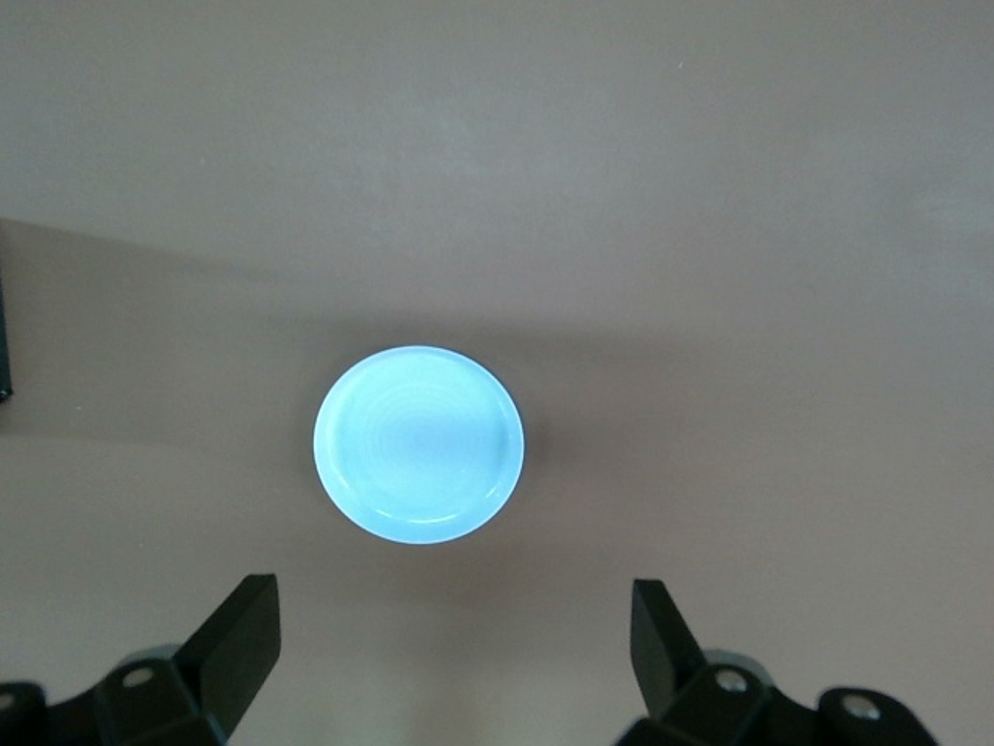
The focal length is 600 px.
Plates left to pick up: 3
Would the hand remain short of the plate near x=421, y=442 following a 10 inches forward move along its axis? Reply YES or NO. YES
how much do we shift the wrist sideways to center the fingers on the plate near x=421, y=442 About 2.3 inches left, I think.
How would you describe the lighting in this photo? The lighting is fairly dim, with soft shadows across the surface and a bright round object standing out.
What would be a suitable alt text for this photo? A light blue round plate lies on a plain grey surface in front of two black gripper fingers.
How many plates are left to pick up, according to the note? 3 plates
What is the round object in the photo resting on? It is resting on a plain greyish surface.
